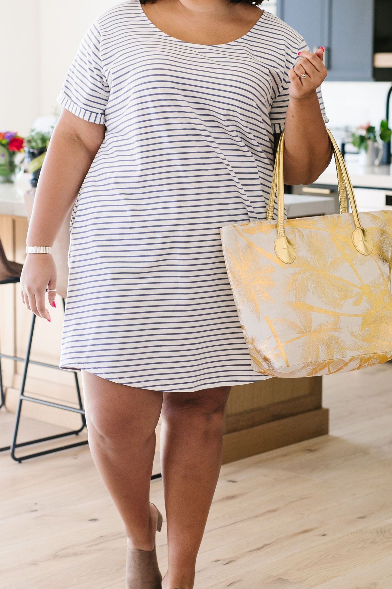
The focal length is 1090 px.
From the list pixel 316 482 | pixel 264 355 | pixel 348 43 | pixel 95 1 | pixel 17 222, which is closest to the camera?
pixel 264 355

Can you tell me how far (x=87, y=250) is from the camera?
2148 millimetres

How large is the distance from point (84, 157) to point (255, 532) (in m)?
1.23

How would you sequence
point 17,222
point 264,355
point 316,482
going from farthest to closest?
point 17,222
point 316,482
point 264,355

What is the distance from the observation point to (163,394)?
2.27m

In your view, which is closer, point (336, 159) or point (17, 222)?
point (336, 159)

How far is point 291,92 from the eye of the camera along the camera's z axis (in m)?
2.05

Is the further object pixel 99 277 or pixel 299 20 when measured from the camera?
pixel 299 20

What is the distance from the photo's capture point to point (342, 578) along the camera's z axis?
263cm

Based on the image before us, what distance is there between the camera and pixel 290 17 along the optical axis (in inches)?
272

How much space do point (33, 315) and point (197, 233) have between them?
1.85m

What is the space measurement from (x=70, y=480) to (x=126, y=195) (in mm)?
1459

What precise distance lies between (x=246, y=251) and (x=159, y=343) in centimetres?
25

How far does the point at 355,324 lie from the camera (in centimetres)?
210

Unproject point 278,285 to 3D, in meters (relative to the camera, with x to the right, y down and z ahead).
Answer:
(0.15, -0.02, 2.06)

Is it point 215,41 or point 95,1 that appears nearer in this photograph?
point 215,41

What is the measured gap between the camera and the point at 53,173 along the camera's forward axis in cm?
215

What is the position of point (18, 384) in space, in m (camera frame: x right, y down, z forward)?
(-0.66, 0.33, 4.06)

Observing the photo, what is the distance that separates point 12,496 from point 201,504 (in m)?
1.06

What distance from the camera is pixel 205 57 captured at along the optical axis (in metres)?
2.09

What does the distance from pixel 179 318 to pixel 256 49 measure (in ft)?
1.81

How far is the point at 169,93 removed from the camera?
81.4 inches

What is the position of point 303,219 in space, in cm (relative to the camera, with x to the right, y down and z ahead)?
(21, -15, 213)
